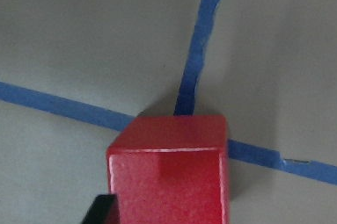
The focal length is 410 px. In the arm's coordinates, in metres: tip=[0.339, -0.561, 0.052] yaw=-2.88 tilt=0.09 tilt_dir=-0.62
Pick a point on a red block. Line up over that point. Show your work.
Red block: at (169, 195)
Going straight down, the gripper lands at: (239, 158)
Offset right in the image: about -0.029 m
Offset up in the image: about 0.000 m
Image right, in the arm's axes = (cos(yaw), sin(yaw)) = (cos(-2.88), sin(-2.88)) = (-0.966, -0.259)
Image up, in the arm's axes = (-sin(yaw), cos(yaw)) = (0.259, -0.966)
Move = offset right * image right + offset up * image up = -0.029 * (-0.966, -0.259) + 0.000 * (0.259, -0.966) = (0.028, 0.008) m
Goal = tip + move = (0.339, -0.561) + (0.028, 0.008) = (0.367, -0.553) m
Length of the move = sqrt(0.028^2 + 0.008^2) = 0.029 m
Lined up before moving (within 0.02 m)? 0.029 >= 0.02, so no
